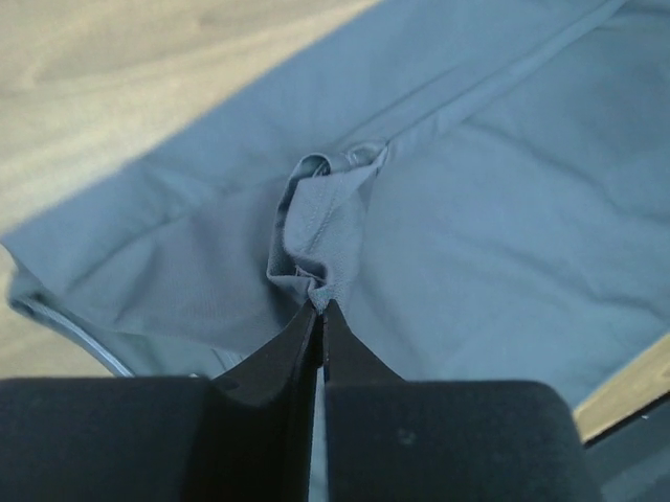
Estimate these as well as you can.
Forward distance along the tool axis, fingertips to the grey cloth at (475, 201)? Use metres. Leave out the unit. -> 0.137
How far left/right must the TCP travel to sit in line with the grey cloth at (475, 201)? Use metres. Leave out the unit. Use signs: + is left. -> -0.106
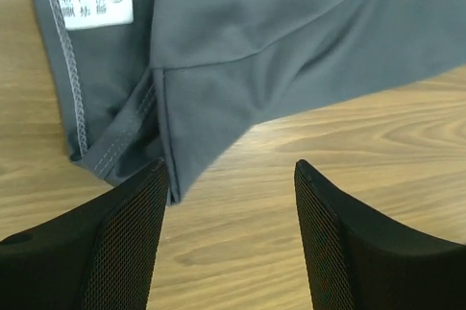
Forward distance along the tool axis, fingertips to the grey cloth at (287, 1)? Use metres. Leave out the unit. -> 0.099
How far left/right must the TCP travel to sit in line with the grey cloth? Use metres. Leave out the unit. Use signs: + is left. -> -0.030
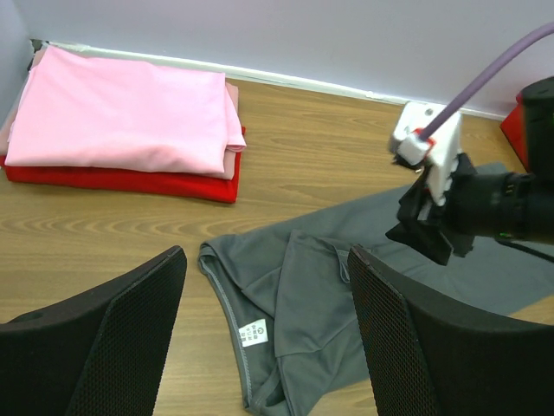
Forward distance along the tool axis, fingertips to the grey cloth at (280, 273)? Use metres. Leave out the unit. -> 0.131
How far left/right must the TCP travel to sit in line with the grey cloth? Use metres. Leave out the unit. Positive means left. -> -0.007
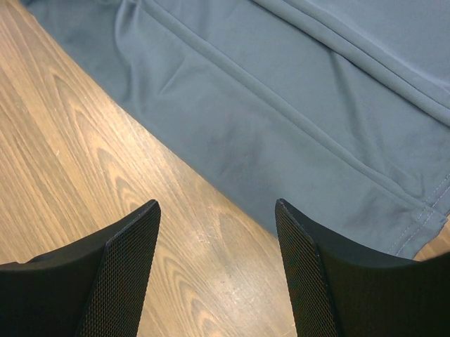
Forward distance along the tool axis, fingertips to the grey cloth at (280, 108)? Use metres. Leave out the unit. -> 0.121
How far left/right must the TCP travel to sit in line with the grey cloth at (280, 108)? Use metres. Leave out the unit. Positive means left. -> -0.055
